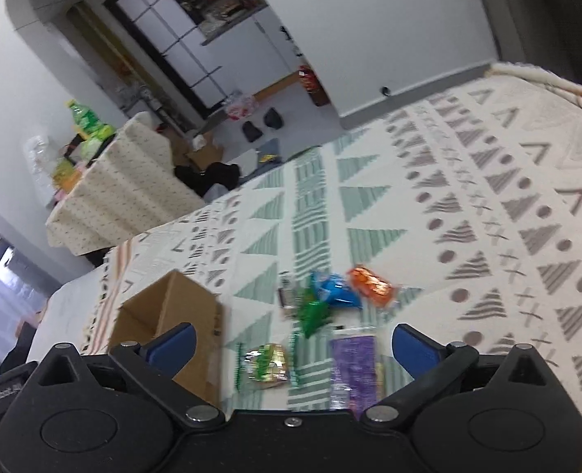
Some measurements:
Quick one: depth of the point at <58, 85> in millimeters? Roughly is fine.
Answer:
I'd estimate 1203 mm.
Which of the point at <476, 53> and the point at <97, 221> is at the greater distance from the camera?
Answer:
the point at <476, 53>
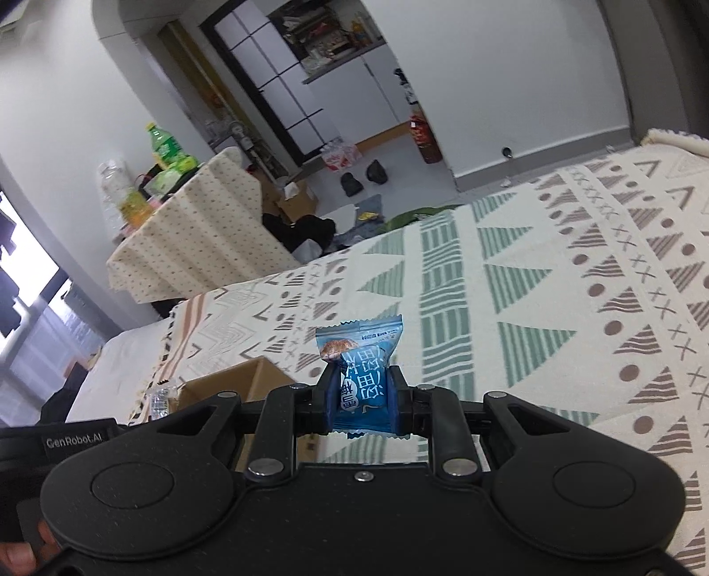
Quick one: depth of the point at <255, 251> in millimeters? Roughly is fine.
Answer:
I'd estimate 906 mm.
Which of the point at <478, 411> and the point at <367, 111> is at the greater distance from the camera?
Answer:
the point at <367, 111>
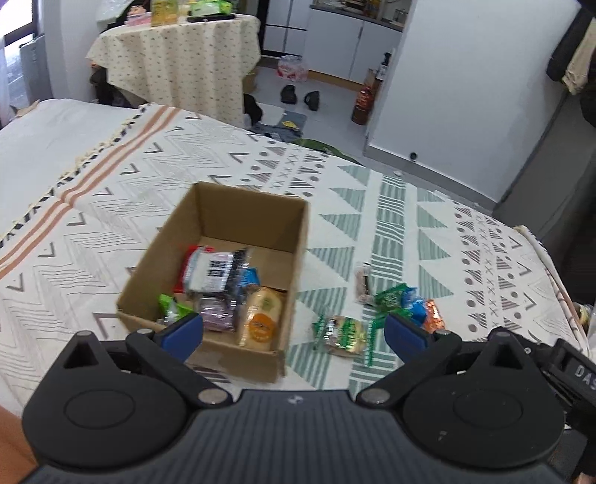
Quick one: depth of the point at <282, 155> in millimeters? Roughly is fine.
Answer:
I'd estimate 569 mm.
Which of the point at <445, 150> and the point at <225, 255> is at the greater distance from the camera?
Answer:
the point at <445, 150>
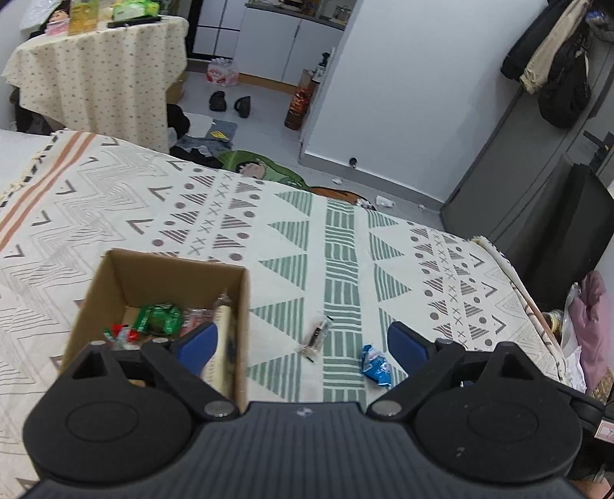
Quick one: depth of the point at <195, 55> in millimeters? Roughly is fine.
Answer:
I'd estimate 2383 mm.
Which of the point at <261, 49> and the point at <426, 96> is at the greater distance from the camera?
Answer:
the point at <261, 49>
